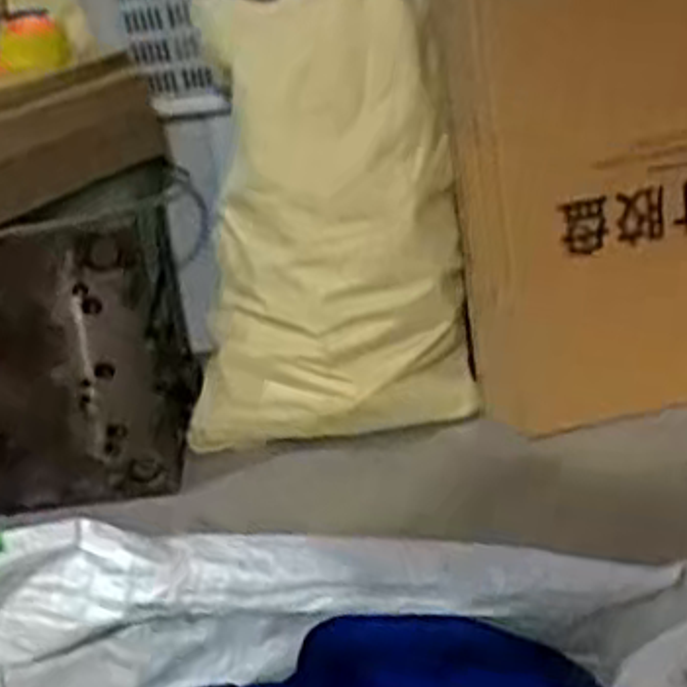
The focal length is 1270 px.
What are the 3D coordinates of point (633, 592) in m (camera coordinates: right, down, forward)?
(0.254, 0.218, 1.109)

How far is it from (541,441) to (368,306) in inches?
12.42

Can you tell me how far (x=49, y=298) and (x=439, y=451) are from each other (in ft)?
1.865

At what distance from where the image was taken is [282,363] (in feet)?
6.033

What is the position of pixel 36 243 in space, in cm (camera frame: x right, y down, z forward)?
(-40.2, -13.0, 166.8)

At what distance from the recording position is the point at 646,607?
1138 millimetres

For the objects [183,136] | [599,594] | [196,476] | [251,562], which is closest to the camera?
[251,562]

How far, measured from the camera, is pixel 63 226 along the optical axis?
5.362 ft

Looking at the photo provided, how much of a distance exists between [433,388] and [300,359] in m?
0.204

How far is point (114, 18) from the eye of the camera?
6.735ft

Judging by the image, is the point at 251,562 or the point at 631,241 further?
the point at 631,241

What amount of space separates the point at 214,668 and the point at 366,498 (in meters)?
0.683

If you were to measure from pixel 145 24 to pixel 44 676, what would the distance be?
1249 millimetres

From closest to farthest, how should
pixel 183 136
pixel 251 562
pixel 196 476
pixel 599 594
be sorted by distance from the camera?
1. pixel 251 562
2. pixel 599 594
3. pixel 196 476
4. pixel 183 136

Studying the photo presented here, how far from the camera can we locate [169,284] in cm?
212.1

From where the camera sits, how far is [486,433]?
1.742 metres

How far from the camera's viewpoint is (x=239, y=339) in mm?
1835

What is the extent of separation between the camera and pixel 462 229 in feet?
6.081

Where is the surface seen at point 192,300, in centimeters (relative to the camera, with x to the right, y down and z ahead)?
(-26.0, -7.4, 219.6)

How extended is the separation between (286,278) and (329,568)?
0.885 m

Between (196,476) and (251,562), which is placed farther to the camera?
(196,476)

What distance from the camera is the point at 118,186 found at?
6.382ft

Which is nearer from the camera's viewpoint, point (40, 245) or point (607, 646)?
point (607, 646)
